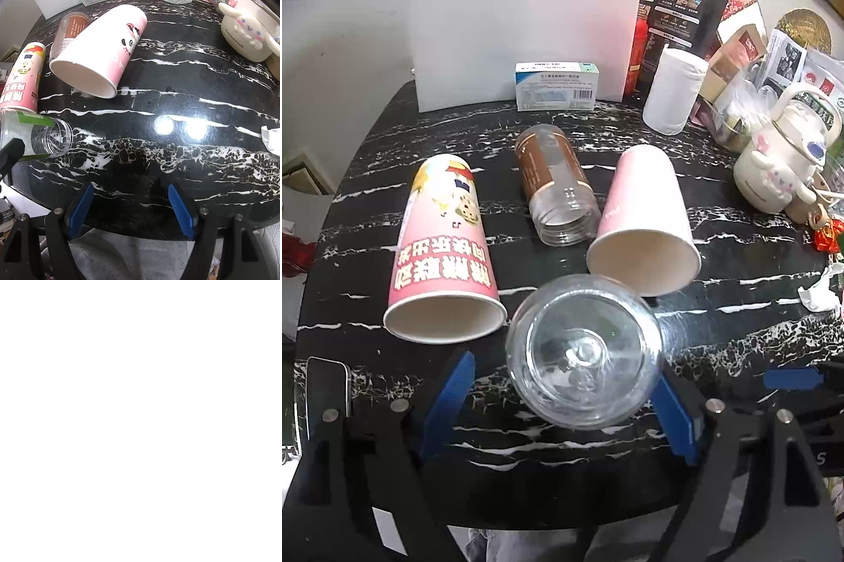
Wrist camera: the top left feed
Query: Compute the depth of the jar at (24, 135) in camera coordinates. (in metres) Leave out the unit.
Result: 0.09
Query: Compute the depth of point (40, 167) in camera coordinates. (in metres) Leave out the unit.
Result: 0.19
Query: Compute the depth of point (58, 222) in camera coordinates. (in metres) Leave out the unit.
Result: 0.06
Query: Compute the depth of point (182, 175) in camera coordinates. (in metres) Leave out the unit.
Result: 0.16
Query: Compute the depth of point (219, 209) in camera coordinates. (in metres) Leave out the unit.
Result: 0.15
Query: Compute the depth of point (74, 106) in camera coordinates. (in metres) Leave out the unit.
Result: 0.18
